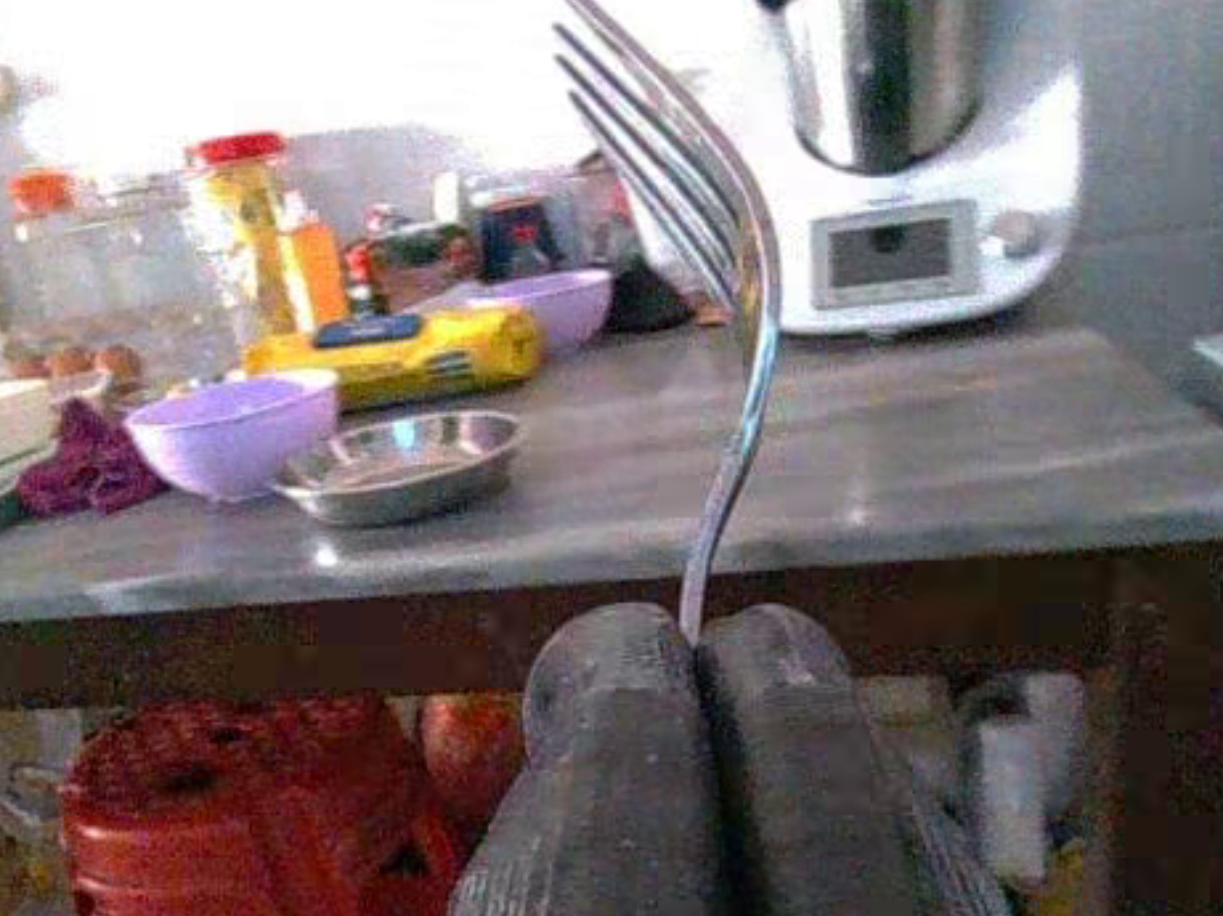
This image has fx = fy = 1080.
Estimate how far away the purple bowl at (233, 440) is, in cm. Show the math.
True size ≈ 12.3 cm
Opposite edges: (143, 453), (335, 427)
Size in pixels = √((335 − 143)² + (453 − 427)²) = 194 px
Depth = focal length × true size ÷ size in pixels = 1080 × 12.3 ÷ 194 = 68.5 cm
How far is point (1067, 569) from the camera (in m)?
0.495
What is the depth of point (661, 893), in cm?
6.1
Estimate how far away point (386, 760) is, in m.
0.951
